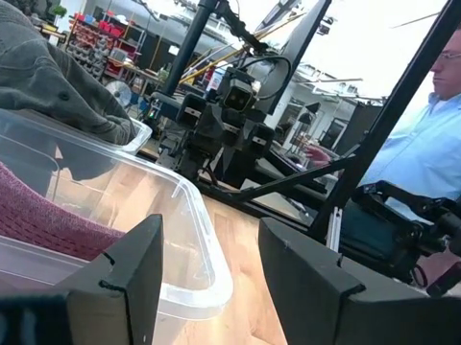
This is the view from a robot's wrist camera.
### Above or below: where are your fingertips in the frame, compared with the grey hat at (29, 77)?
In the frame, the fingertips are below the grey hat at (29, 77).

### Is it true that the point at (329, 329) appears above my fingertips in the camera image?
No.

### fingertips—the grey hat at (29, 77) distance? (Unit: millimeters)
Looks like 268 millimeters.

